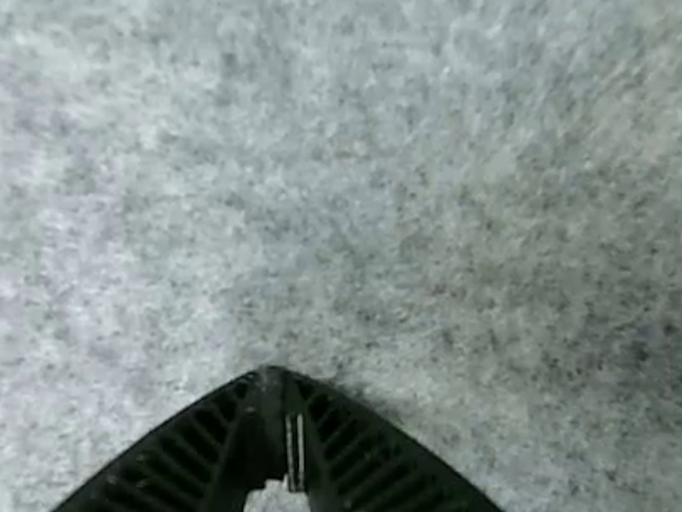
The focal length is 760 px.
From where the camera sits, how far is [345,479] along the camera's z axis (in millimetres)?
95

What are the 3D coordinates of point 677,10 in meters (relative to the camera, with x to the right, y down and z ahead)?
(0.043, -0.031, 0.099)

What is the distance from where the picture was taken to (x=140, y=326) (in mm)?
111

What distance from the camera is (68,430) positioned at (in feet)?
0.38

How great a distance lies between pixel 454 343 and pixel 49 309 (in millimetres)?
59

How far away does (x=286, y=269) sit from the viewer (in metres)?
0.11

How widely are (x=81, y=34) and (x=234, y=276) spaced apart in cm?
3.8

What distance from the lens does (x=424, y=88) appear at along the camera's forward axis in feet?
0.33

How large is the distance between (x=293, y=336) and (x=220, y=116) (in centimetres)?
3.3

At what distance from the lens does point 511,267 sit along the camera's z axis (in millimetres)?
110

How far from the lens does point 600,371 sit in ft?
0.38

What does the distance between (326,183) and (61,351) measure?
1.84 inches

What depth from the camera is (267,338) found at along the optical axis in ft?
0.37

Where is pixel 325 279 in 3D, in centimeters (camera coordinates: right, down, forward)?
(-0.2, 0.3, 11.0)

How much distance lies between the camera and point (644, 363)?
0.377ft

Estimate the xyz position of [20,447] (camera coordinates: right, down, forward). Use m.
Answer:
(-0.050, 0.030, 0.117)
